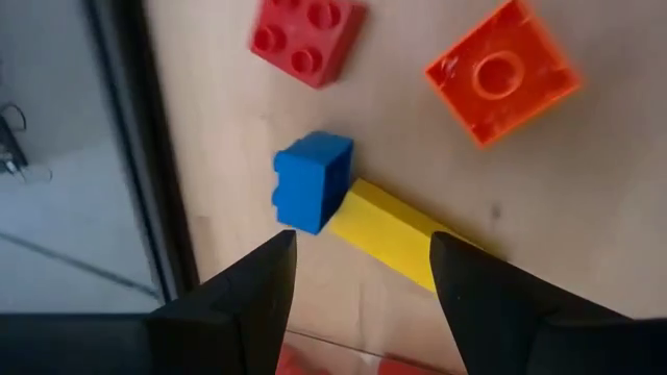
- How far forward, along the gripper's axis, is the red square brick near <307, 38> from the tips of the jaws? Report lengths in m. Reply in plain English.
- Along the gripper's pointing direction, the red square brick near <307, 38> lies ahead of the fingertips by 0.029 m.
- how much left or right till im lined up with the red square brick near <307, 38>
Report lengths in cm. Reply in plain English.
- The lateral offset of the red square brick near <307, 38> from the gripper fingertips is 2.0 cm to the left.
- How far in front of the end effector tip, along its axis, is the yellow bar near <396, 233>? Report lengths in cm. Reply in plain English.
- Projected onto the approach axis, the distance from the fingertips to the yellow bar near <396, 233> comes to 2.6 cm.
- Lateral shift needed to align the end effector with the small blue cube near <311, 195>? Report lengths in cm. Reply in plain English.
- Seen from the wrist camera, the small blue cube near <311, 195> is offset from the fingertips by 1.9 cm to the left.
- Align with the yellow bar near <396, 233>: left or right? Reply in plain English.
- Measured against the claw, the yellow bar near <396, 233> lies right.
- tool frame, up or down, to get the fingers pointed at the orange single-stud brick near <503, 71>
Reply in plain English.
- For pointing at the orange single-stud brick near <503, 71>, the required vertical shift in the gripper's own frame is up.
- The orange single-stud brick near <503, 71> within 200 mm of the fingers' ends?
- Yes.
